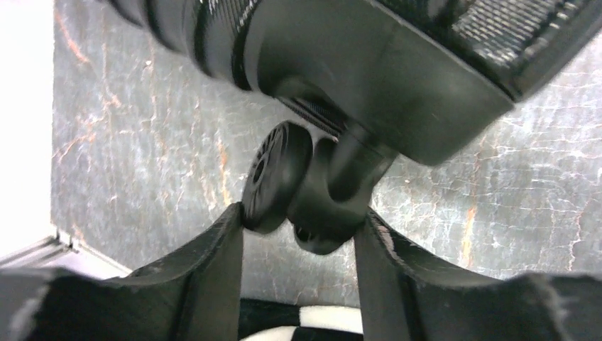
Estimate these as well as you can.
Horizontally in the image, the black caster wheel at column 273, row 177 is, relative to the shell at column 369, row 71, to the left.
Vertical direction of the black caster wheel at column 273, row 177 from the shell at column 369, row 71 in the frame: down
